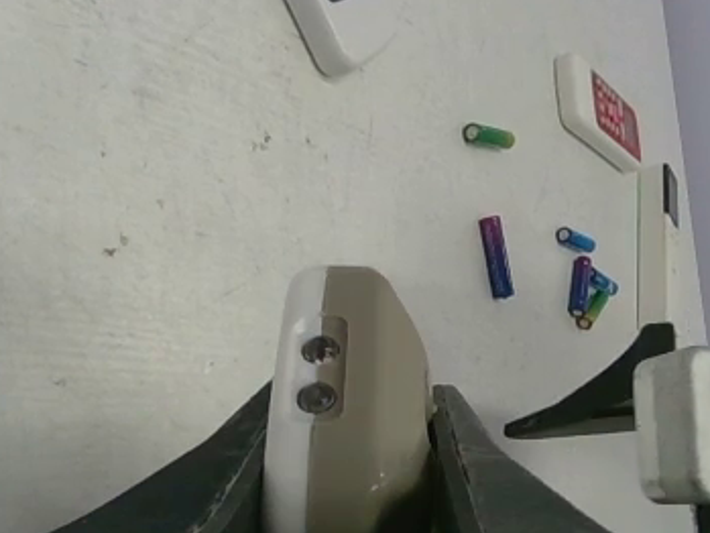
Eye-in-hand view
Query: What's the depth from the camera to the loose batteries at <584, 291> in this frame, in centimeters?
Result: 50.5
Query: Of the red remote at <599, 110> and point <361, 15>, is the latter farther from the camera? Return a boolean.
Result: false
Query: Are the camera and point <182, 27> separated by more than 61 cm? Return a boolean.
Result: false
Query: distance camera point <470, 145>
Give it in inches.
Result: 16.9
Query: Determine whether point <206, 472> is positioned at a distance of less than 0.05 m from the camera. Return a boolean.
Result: false
